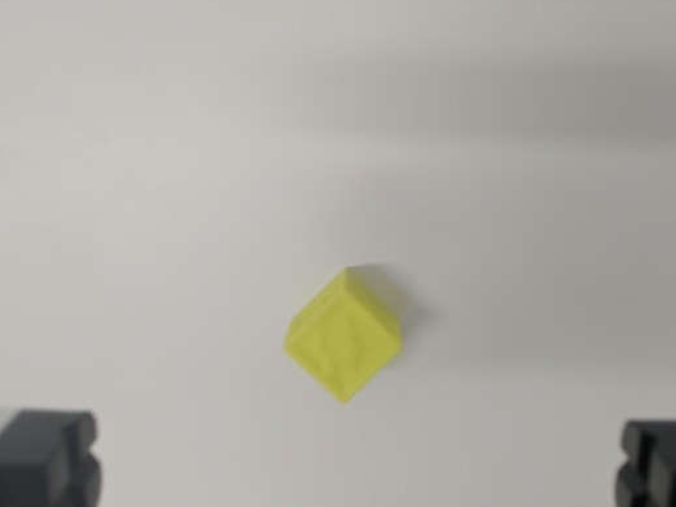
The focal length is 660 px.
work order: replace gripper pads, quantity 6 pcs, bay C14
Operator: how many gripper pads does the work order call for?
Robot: it calls for 6 pcs.
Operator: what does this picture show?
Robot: a small yellow block sits on a plain light grey surface, with dark gripper fingers at the two bottom corners and soft shadows on the right.
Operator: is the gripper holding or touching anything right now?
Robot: no, the gripper's fingers are open and not touching anything.
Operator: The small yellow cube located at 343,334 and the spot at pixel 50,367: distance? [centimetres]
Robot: About 21.0 cm.
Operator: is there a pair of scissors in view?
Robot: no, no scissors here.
